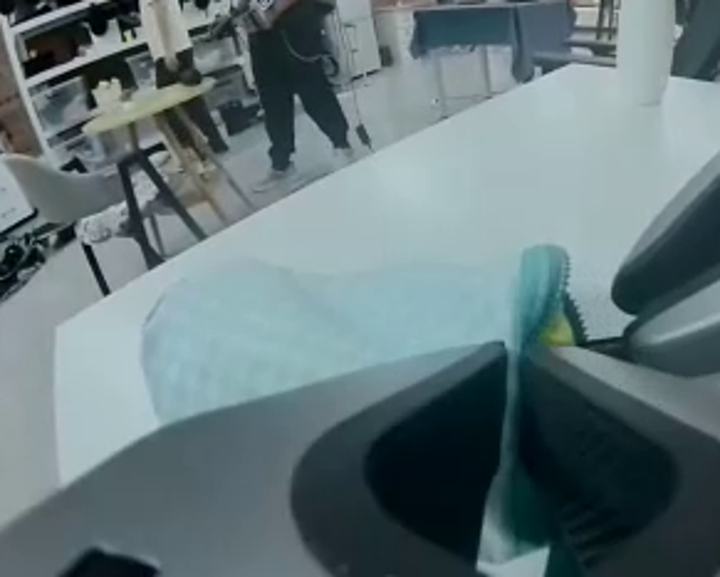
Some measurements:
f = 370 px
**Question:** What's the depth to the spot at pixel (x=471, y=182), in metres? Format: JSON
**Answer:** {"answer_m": 0.316}

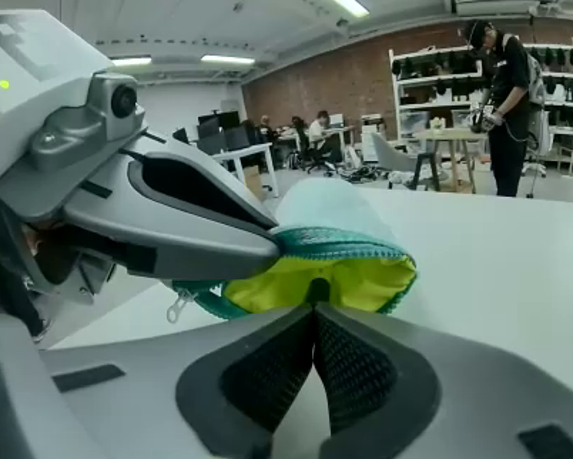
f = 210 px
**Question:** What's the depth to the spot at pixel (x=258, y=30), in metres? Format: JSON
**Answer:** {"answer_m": 3.023}

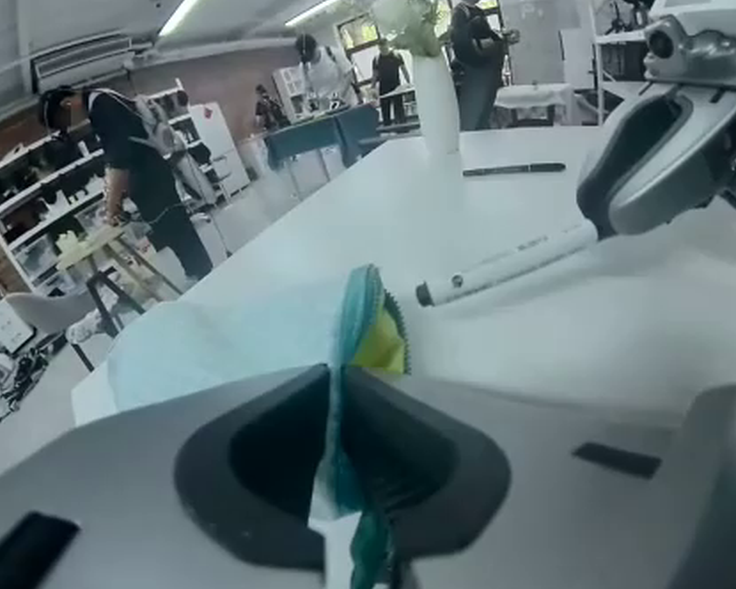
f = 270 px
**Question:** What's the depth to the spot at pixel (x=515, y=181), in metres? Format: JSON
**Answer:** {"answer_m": 0.314}

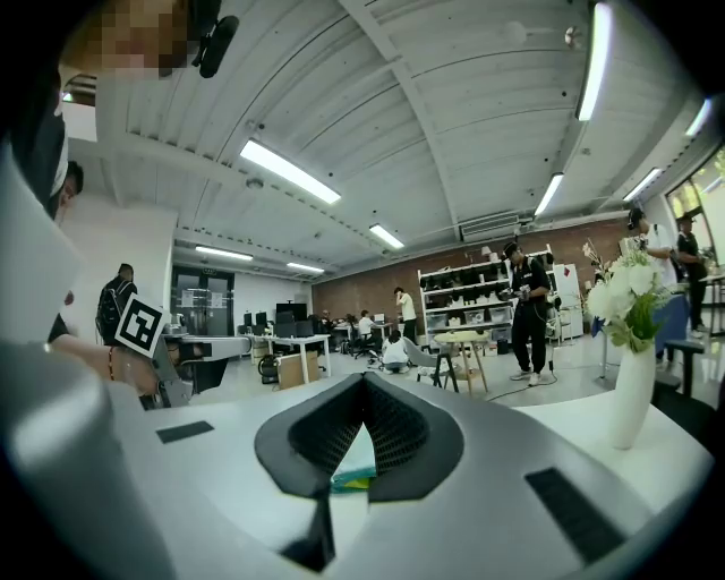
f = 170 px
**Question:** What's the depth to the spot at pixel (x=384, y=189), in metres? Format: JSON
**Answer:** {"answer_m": 2.383}

